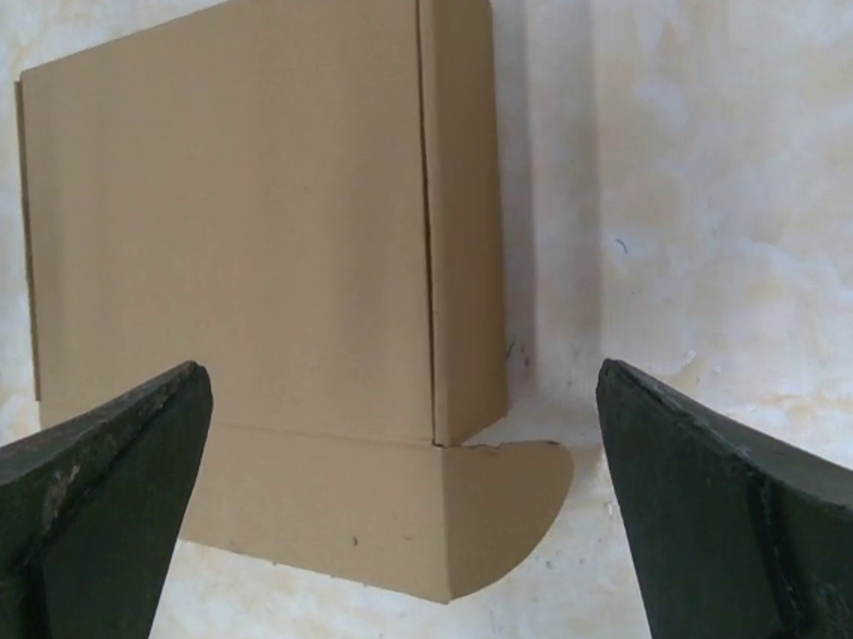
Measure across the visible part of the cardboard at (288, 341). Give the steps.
Real size ≈ 24.1 cm
Opposite edges: (228, 1), (330, 573)
Size in the image = √((330 - 228)² + (573 - 1)²) = 581 px
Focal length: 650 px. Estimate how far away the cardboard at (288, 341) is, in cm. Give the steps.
Depth = focal length × real size / size in the image = 650 × 24.1 / 581 = 27.0 cm
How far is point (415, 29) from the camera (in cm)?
23.0
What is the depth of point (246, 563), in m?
0.371
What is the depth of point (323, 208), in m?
0.252
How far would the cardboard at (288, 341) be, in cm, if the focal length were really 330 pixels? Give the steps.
Depth = focal length × real size / size in the image = 330 × 24.1 / 581 = 13.7 cm
